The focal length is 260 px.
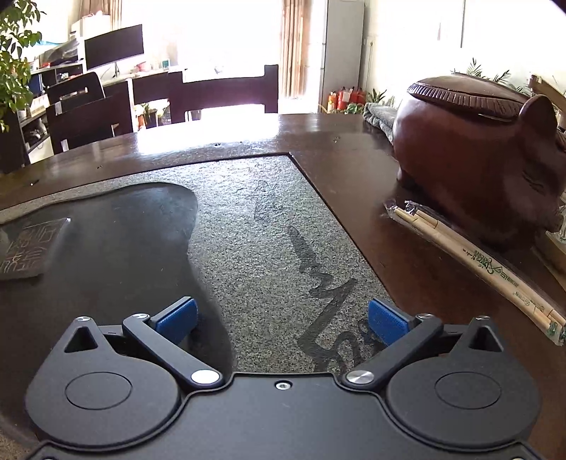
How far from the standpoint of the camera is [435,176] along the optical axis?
204mm

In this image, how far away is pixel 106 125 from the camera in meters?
0.750

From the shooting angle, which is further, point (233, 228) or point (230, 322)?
point (233, 228)

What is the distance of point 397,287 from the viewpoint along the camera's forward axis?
6.38 inches

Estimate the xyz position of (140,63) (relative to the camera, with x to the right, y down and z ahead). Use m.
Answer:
(-1.388, -1.677, 1.893)

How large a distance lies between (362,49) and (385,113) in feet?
10.128

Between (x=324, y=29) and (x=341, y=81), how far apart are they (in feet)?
2.321

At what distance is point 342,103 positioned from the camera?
9.079 ft

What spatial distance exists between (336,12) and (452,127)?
320.8 centimetres

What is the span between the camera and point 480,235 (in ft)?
0.581

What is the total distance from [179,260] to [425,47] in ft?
9.022

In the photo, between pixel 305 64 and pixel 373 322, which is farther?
pixel 305 64

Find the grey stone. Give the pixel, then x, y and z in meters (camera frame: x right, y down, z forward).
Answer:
[269, 230], at (-0.011, -0.004, 0.205)

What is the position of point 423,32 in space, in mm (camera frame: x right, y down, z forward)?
(1323, -1912, 1669)

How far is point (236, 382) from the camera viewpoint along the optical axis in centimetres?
5.4

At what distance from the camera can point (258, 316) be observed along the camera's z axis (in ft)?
0.474

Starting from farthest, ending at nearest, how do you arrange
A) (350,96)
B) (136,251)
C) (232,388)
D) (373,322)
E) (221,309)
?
(350,96) → (136,251) → (221,309) → (373,322) → (232,388)

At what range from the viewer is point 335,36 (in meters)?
2.387
